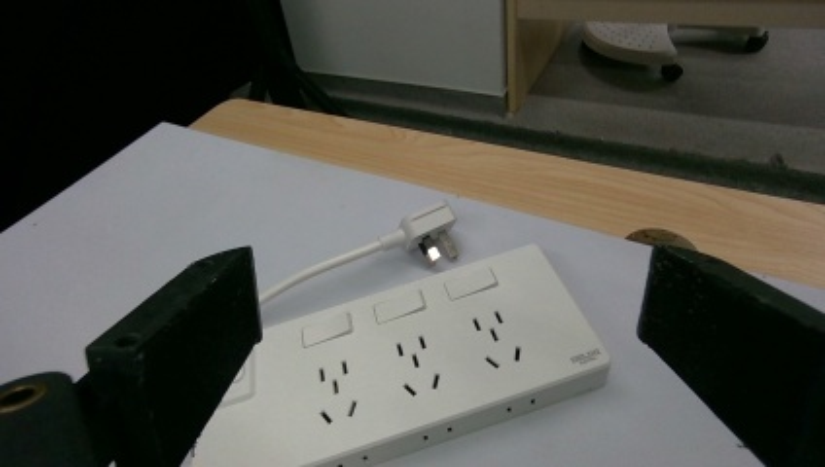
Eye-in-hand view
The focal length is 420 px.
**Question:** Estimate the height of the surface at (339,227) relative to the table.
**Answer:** approximately 0 millimetres

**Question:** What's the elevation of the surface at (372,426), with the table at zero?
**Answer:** approximately 25 millimetres

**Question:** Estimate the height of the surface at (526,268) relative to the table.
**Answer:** approximately 25 millimetres

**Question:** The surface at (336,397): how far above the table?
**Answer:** approximately 25 millimetres

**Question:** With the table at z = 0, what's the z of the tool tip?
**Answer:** approximately 144 millimetres

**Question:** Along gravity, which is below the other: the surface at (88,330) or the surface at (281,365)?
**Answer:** the surface at (88,330)

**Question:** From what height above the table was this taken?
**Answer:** approximately 231 millimetres

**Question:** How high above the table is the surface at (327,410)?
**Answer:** approximately 25 millimetres

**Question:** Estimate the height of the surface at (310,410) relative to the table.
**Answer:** approximately 25 millimetres

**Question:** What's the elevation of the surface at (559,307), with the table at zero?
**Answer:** approximately 25 millimetres

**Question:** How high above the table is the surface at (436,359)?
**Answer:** approximately 25 millimetres

